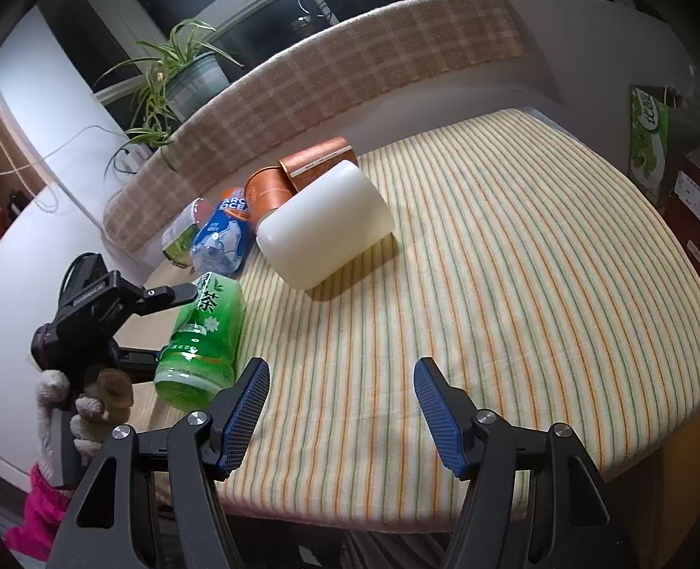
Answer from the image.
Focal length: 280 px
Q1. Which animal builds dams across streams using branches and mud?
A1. The beaver builds dams across streams using branches and mud.

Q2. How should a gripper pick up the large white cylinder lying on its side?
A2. Grip gently across its rounded sides.

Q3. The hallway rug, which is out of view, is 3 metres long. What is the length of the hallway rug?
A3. The hallway rug is 3 metres long.

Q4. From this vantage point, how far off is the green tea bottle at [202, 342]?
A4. 7.3 inches

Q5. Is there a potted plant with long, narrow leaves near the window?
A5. Yes, a potted plant with long, narrow leaves is near the window.

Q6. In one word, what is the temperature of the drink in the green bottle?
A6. Unknown

